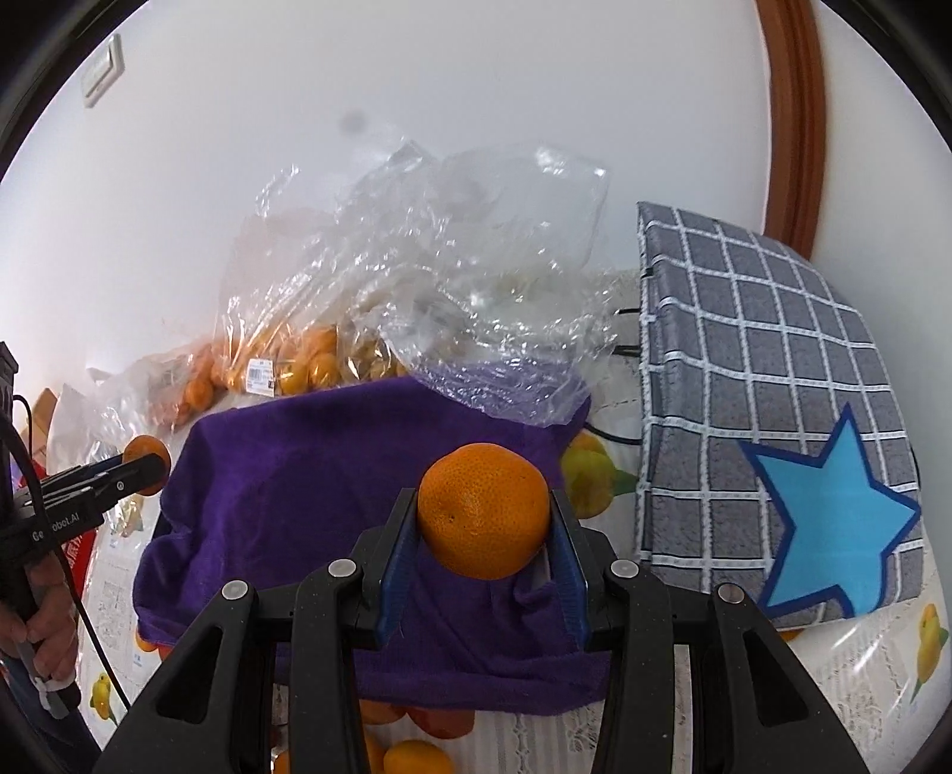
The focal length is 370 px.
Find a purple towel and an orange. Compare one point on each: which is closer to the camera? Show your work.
Purple towel: pixel (272, 490), depth ≈ 25.7 cm
Orange: pixel (481, 498), depth ≈ 9.9 cm
Compare the depths: 9.9 < 25.7
Answer: orange
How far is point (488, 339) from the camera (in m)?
0.26
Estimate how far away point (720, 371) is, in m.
0.21
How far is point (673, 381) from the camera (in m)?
0.20
